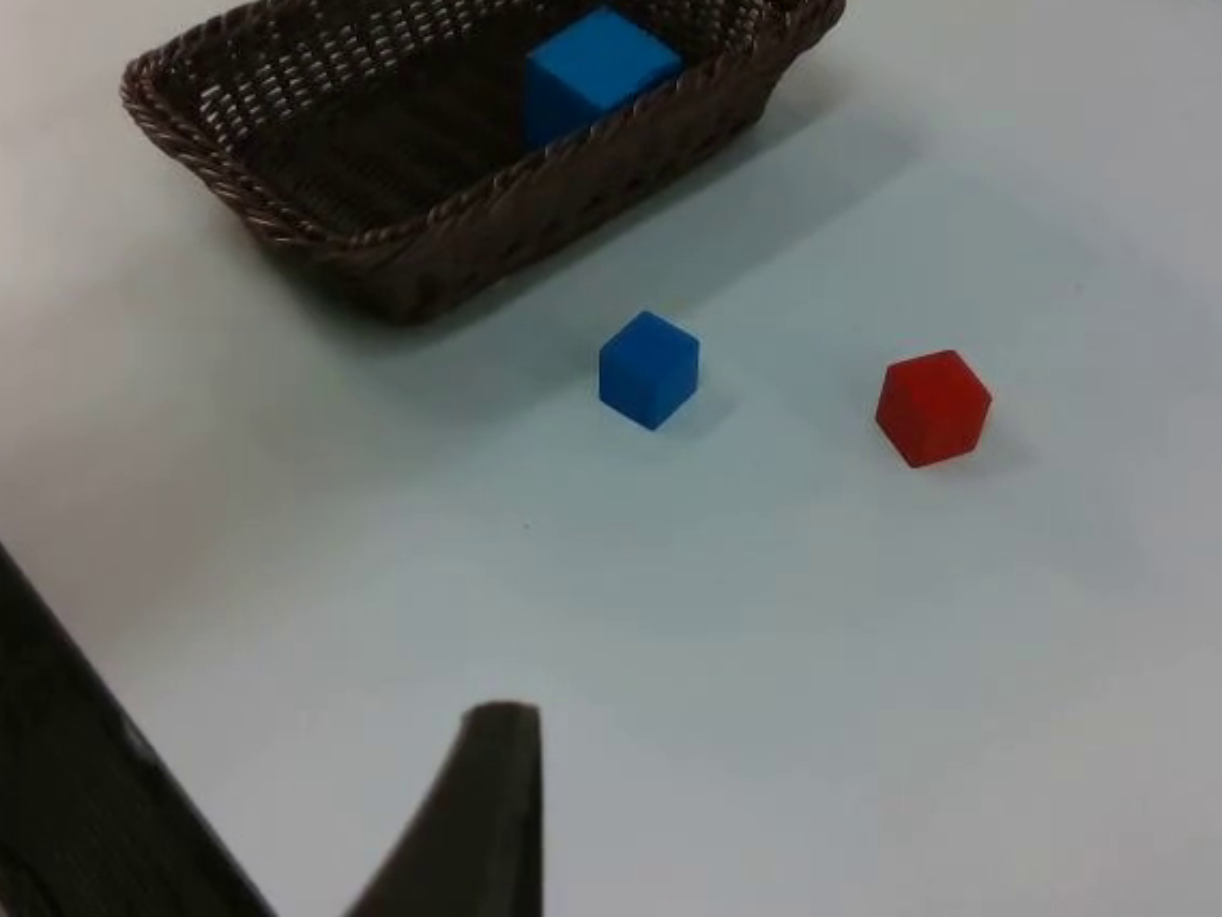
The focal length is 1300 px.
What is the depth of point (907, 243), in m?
0.585
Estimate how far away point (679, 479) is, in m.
0.499
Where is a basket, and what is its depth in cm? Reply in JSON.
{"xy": [346, 110], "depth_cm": 64.0}
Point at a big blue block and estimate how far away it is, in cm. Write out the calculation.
Position in the image: (589, 69)
Opposite edges: (524, 108), (649, 34)
Size in the image = √((649 − 524)² + (108 − 34)²) = 145 px
Actual size ≈ 6.4 cm
Distance = focal length × actual size / size in the image = 1300 × 6.4 / 145 = 57.4 cm
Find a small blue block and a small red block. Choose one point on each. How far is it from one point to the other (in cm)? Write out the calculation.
Small blue block: pixel (647, 370), depth ≈ 49.9 cm
Small red block: pixel (933, 402), depth ≈ 48.3 cm
Difference across the image ≈ 10.4 cm
Depth difference = 49.9 − 48.3 = 1.6 cm
Distance = √(difference across the image² + depth difference²) = √(10.4² + 1.6²) = 10.5 cm
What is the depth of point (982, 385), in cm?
48.7
